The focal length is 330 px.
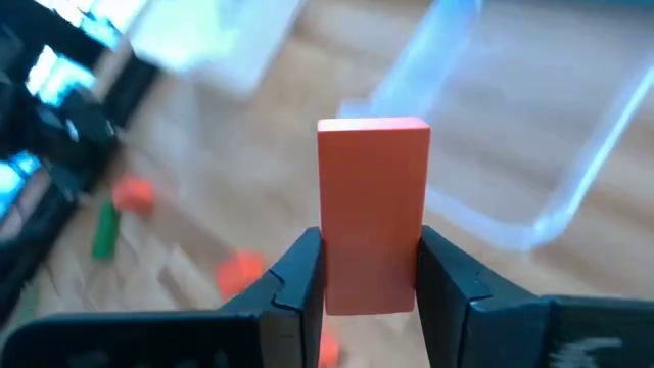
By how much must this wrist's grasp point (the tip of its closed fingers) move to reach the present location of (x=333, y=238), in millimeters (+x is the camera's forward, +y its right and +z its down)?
(-14, -10, -3)

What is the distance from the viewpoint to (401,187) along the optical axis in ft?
0.296

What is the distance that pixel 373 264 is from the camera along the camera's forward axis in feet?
0.320

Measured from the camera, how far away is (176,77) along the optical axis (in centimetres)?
48.1

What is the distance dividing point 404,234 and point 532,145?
199 mm

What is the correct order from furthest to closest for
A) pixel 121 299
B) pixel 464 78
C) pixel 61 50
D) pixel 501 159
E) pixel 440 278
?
pixel 61 50
pixel 121 299
pixel 464 78
pixel 501 159
pixel 440 278

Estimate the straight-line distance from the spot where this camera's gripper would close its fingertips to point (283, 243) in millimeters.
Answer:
215

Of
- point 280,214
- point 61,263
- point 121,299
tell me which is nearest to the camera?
point 280,214

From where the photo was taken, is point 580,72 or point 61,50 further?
point 61,50

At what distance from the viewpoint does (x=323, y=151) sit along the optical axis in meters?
0.087

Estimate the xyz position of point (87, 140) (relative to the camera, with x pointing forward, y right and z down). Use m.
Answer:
(0.467, -0.348, -0.063)

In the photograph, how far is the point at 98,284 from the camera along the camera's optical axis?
0.419m

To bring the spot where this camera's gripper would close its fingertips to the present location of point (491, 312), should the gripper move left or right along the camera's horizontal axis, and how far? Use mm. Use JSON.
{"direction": "right", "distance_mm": 17}

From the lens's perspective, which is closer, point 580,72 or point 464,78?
point 580,72

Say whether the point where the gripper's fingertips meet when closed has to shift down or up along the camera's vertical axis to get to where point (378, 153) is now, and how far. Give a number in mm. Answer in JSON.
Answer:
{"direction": "up", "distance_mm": 27}

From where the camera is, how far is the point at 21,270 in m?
0.481

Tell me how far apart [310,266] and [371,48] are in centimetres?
30.6

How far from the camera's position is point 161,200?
1.350 ft

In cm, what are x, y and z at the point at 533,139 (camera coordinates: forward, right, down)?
(24.3, 14.9, -3.3)

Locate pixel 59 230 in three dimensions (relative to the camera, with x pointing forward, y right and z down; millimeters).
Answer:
(490, -407, 68)

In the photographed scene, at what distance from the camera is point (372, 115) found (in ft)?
1.026

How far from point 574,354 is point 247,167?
1.143 feet

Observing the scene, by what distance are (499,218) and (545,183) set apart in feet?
0.128

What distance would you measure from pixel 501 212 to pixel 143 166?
1.436ft

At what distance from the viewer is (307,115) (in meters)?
0.349

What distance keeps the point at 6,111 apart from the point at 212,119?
23.3 cm

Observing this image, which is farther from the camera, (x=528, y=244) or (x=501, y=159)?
(x=501, y=159)
